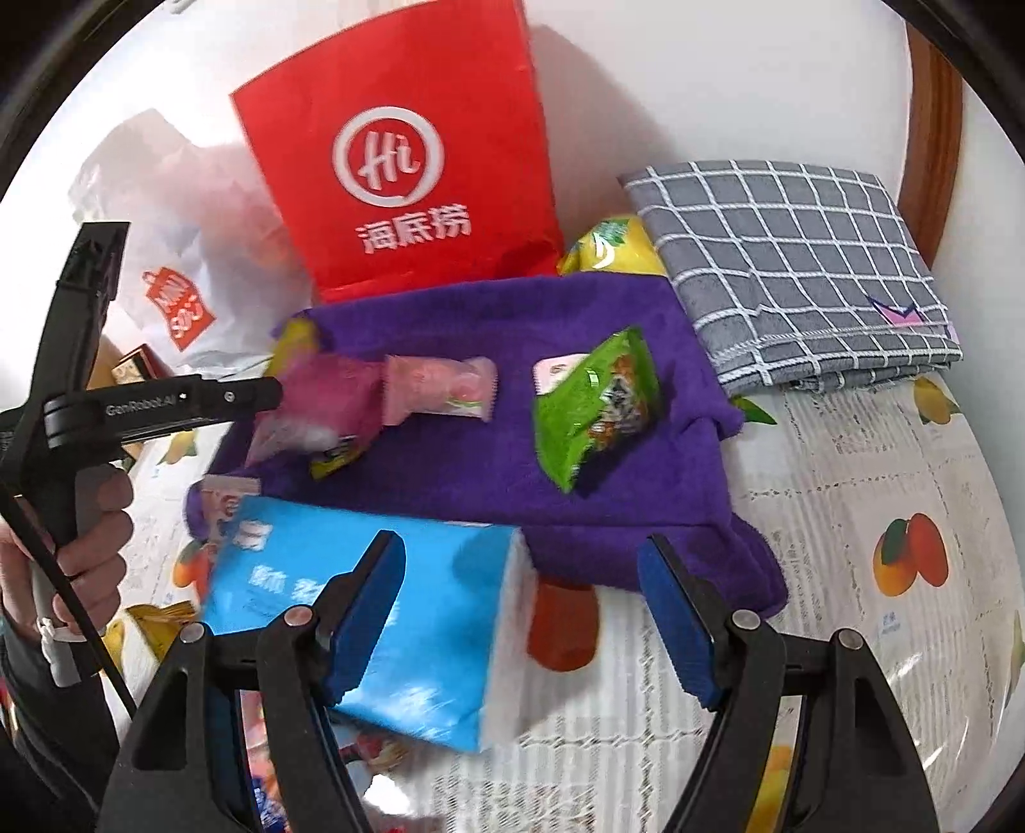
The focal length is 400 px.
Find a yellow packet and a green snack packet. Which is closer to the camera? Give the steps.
Yellow packet: pixel (609, 247), depth ≈ 28.8 cm
Green snack packet: pixel (596, 404), depth ≈ 18.6 cm
Depths: 18.6 < 28.8
Answer: green snack packet
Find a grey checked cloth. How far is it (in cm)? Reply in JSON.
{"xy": [788, 270], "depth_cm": 24.8}
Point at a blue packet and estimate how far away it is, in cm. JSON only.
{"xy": [443, 619], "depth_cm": 12.4}
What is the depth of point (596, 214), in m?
0.357
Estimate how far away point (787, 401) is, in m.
0.227
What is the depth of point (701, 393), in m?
0.198
